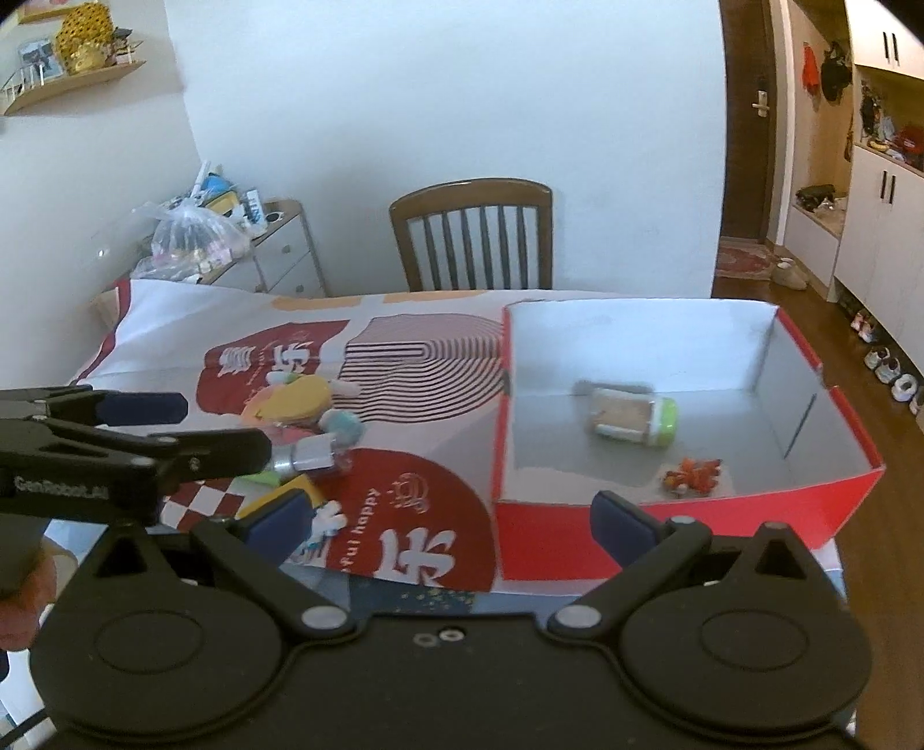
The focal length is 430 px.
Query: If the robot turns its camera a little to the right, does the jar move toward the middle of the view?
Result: yes
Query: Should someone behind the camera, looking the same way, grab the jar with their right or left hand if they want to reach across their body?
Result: left
